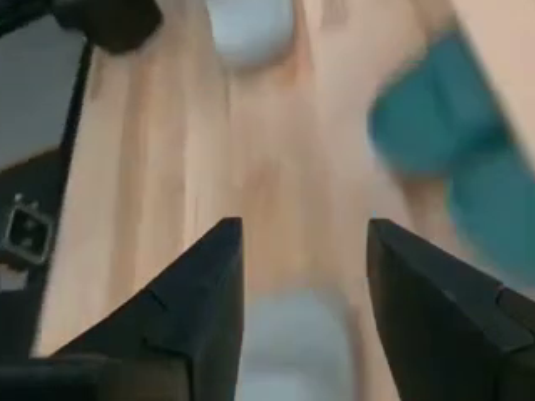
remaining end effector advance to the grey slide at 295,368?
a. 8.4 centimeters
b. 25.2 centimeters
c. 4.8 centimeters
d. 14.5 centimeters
d

